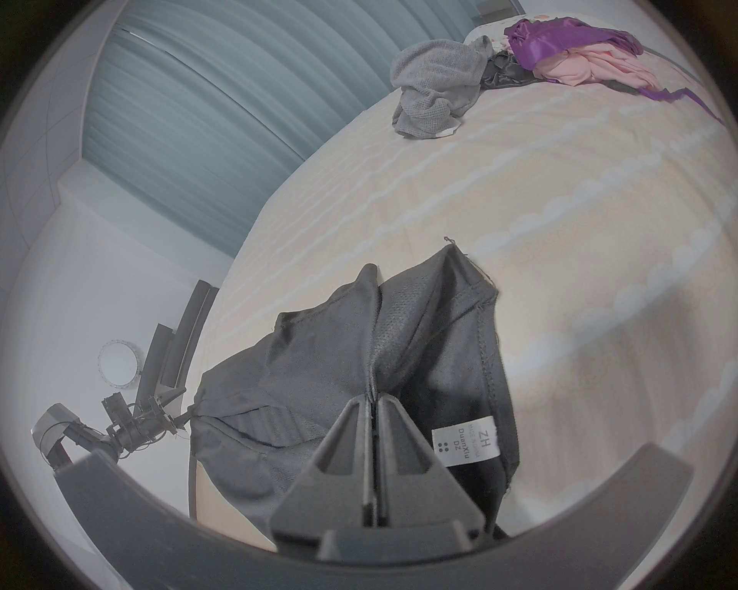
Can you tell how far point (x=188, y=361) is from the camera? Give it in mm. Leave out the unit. 1503
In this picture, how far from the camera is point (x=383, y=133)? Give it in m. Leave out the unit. 0.369
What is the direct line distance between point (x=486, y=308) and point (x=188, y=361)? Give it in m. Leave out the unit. 2.406
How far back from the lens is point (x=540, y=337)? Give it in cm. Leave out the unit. 8.3
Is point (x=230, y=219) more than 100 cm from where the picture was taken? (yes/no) yes
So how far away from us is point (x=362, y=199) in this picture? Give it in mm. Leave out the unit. 264
